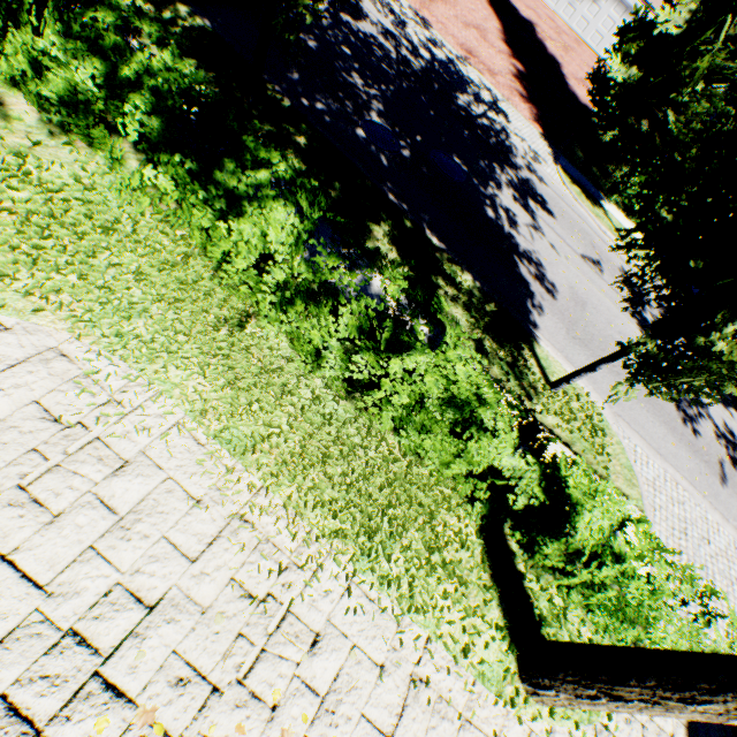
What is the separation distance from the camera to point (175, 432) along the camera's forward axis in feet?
12.7

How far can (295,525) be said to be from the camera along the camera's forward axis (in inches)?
157

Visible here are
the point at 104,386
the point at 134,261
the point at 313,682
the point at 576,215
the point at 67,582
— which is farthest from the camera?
the point at 576,215

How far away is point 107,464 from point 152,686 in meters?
1.88

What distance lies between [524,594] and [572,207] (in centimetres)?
1330

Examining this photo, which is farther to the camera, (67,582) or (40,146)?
(40,146)

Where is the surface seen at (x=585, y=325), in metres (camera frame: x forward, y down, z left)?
(9.48, -1.11, -5.59)

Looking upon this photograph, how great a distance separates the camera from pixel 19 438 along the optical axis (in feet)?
10.7

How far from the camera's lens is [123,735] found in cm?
277

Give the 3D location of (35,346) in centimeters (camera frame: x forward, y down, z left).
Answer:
(365, -22, 331)

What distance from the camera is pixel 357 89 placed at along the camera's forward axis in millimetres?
9656

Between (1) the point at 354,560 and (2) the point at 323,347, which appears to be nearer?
(1) the point at 354,560

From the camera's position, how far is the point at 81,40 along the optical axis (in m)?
4.12

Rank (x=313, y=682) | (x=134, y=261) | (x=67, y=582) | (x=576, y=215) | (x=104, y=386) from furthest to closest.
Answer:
1. (x=576, y=215)
2. (x=134, y=261)
3. (x=104, y=386)
4. (x=313, y=682)
5. (x=67, y=582)

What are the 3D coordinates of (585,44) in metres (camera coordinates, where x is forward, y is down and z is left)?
(28.72, -25.26, -16.92)

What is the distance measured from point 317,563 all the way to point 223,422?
1.84 m

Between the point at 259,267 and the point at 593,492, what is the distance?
5458 millimetres

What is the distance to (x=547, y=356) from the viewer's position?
7773 millimetres

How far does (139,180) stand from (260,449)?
4.18m

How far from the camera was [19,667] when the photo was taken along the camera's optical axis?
2686 mm

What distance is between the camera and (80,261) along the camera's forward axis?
4238 mm

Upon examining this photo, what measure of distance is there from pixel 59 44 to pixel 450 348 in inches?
214

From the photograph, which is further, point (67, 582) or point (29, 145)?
point (29, 145)
